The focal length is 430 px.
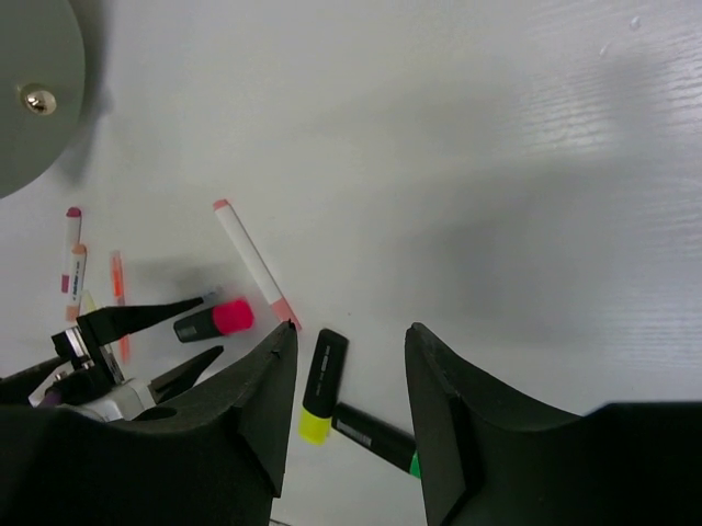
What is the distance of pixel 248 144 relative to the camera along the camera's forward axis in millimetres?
315

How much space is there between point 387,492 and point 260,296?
0.637 ft

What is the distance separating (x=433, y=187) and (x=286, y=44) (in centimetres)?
13.3

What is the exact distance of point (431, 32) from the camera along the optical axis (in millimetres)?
230

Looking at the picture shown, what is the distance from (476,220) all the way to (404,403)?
149 mm

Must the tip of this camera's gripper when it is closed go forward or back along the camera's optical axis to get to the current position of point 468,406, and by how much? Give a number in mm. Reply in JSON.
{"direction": "back", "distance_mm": 71}

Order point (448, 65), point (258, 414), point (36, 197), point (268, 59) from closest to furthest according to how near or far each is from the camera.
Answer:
point (258, 414), point (448, 65), point (268, 59), point (36, 197)

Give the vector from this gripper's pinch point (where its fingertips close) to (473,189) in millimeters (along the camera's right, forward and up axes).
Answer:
(68, 96, 67)

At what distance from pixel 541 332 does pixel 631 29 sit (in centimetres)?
15.7

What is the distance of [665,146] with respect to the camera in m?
0.195

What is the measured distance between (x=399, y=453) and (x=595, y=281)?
0.184 meters

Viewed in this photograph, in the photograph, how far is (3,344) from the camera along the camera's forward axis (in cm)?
70.0

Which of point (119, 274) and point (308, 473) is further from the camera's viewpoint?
point (119, 274)

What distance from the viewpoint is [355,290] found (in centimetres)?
30.8

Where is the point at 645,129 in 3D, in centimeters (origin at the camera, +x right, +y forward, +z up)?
(13.2, 19.7, 6.4)

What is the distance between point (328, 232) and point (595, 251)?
6.55 inches

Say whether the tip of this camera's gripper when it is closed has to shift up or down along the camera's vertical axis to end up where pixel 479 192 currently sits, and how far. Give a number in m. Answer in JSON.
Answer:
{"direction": "up", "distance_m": 0.065}

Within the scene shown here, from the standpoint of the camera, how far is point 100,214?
1.448 feet

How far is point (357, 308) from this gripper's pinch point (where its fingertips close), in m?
0.164

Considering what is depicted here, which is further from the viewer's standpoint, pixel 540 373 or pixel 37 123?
pixel 37 123

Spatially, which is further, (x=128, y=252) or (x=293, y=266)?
(x=128, y=252)

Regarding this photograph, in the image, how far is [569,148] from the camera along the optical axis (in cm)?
21.5

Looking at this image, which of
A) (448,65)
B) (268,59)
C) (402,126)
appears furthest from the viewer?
(268,59)

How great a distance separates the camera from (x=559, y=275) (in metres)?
0.236

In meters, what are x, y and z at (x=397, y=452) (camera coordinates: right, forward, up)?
(0.029, 0.318, -0.136)

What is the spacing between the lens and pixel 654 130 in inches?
7.70

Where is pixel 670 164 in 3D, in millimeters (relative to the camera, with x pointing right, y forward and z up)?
(144, 196, 48)
